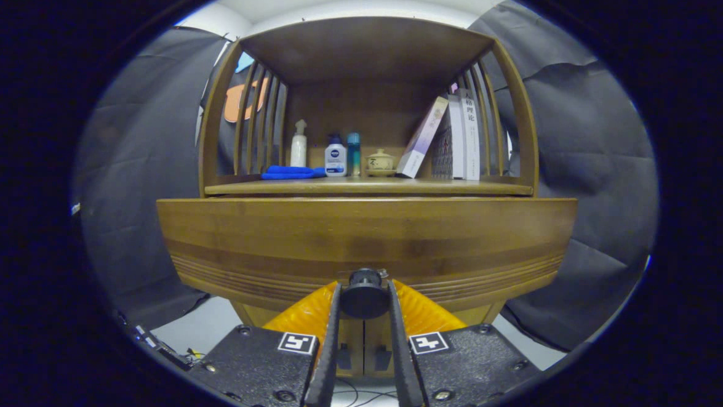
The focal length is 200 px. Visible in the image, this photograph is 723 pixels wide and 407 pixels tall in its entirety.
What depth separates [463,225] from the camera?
0.15m

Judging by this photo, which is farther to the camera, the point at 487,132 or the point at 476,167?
the point at 476,167

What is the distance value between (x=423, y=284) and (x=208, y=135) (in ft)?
1.24

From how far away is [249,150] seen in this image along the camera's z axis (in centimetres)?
37.6

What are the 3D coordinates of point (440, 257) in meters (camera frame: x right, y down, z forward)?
(0.067, 0.053, 0.154)

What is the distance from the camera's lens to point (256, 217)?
151 millimetres

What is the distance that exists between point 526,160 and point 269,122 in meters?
0.58

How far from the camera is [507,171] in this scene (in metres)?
0.77

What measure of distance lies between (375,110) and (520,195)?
472 mm

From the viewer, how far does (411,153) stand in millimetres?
397

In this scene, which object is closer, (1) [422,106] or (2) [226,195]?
(2) [226,195]

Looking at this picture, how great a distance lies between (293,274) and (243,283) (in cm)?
6.5

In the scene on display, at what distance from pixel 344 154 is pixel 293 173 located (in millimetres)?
161

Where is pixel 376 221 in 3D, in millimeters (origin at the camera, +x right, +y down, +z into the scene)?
(11, 16, 150)

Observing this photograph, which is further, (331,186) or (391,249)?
(331,186)

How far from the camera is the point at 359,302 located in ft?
0.39

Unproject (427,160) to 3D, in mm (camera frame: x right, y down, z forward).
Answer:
(193, -146, 549)

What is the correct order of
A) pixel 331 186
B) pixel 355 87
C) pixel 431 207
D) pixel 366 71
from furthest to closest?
pixel 355 87, pixel 366 71, pixel 331 186, pixel 431 207

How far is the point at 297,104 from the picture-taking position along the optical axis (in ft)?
1.73

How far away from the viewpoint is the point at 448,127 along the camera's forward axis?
39.9cm

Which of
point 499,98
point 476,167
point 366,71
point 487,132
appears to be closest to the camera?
point 487,132

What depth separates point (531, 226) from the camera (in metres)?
0.15

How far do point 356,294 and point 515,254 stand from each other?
6.57 inches
